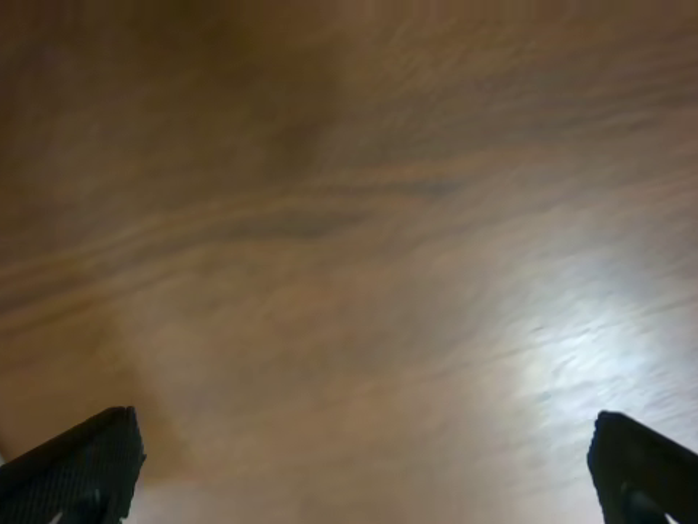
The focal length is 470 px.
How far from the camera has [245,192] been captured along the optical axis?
17.8cm

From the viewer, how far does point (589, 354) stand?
19.8 centimetres

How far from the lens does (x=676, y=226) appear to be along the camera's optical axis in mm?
181

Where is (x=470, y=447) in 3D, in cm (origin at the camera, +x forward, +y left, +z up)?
(21.2, -5.5, -8.4)

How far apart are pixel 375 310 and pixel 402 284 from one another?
0.015 m

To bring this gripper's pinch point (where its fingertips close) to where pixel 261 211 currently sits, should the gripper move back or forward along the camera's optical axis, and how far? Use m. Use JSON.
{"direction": "forward", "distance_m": 0.085}

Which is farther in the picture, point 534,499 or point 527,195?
point 534,499

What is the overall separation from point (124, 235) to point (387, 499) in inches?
6.50

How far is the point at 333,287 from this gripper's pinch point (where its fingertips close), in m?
0.097

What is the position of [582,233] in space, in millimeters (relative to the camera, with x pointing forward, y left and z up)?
(182, -91, 11)

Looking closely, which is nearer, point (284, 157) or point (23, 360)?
point (284, 157)

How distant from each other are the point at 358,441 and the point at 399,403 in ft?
0.086

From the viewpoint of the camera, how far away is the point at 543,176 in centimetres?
17.5

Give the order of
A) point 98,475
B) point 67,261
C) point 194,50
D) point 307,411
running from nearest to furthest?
point 98,475, point 194,50, point 67,261, point 307,411

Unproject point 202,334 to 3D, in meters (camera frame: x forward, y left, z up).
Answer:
(0.195, 0.060, -0.030)

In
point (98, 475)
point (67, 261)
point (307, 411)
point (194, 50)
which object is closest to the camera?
point (98, 475)

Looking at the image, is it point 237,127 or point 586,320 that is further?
point 586,320

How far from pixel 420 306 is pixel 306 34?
0.360 feet

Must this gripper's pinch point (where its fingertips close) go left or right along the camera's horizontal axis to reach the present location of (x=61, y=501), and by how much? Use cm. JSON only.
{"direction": "left", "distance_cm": 4.7}

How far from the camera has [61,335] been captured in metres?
0.196

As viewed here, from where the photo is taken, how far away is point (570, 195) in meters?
0.177

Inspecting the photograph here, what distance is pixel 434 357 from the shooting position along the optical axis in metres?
0.198

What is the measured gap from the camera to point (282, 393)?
0.204m

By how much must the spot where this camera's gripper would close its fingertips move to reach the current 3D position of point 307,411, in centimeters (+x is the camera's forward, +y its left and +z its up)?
(11.1, 2.0, -3.0)

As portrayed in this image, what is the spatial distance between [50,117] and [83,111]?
0.012 m

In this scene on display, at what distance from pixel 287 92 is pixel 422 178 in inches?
2.27

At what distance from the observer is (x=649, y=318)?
0.193m
